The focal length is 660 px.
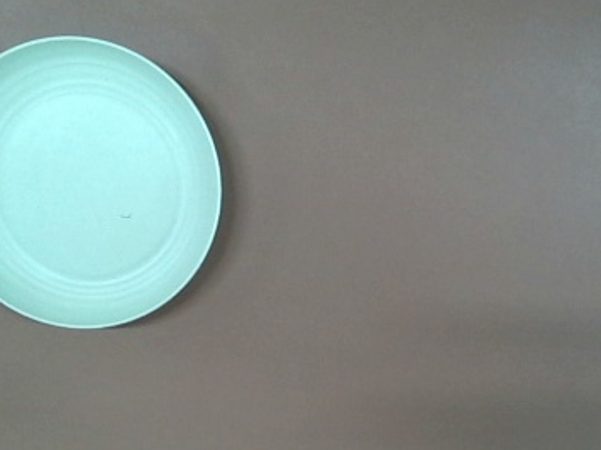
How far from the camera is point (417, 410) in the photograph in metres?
0.558

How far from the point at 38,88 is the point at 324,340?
30.9 centimetres

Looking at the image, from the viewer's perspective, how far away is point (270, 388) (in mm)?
556

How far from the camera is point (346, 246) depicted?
54.6cm

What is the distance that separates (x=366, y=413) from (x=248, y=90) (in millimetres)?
289

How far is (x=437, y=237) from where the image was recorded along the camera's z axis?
0.546m

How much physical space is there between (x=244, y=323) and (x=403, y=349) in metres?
0.137

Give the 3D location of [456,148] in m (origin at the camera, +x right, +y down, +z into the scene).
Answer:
(0.126, -0.061, 0.541)

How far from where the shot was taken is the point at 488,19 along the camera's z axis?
53.3cm

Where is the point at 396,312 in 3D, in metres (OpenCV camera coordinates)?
(0.081, 0.074, 0.551)

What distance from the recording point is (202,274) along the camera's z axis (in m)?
0.547

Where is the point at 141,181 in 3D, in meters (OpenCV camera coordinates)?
(-0.129, -0.034, 0.537)

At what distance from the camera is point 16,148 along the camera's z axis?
1.751 ft

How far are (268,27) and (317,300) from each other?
22.2cm

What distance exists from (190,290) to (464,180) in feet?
0.801

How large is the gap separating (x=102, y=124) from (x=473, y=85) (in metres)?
0.298

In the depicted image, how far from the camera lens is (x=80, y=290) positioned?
541 millimetres

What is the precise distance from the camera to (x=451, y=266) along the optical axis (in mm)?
549
